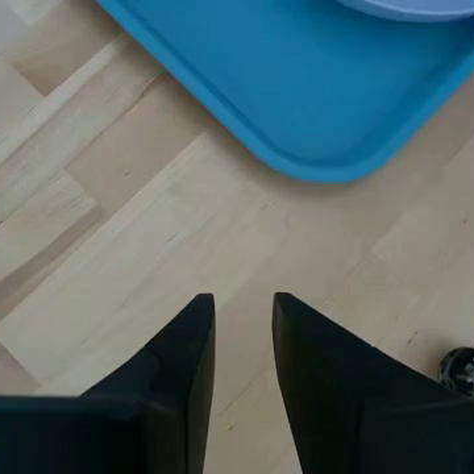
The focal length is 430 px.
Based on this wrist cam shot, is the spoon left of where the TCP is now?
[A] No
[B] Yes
A
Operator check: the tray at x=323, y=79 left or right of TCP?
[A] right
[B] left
A
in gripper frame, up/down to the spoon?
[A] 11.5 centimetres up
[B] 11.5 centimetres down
B
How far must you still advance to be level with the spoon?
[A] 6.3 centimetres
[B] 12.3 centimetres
B
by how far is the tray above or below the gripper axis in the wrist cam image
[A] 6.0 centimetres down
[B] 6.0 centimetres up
B
